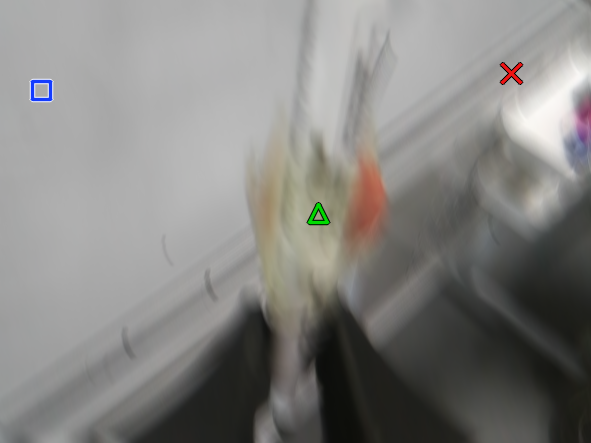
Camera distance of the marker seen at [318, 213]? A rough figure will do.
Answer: 95 mm.
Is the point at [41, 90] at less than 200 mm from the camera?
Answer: Yes.
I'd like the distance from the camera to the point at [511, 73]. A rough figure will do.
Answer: 391 mm.
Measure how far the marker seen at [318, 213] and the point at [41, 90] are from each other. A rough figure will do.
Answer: 89 mm.
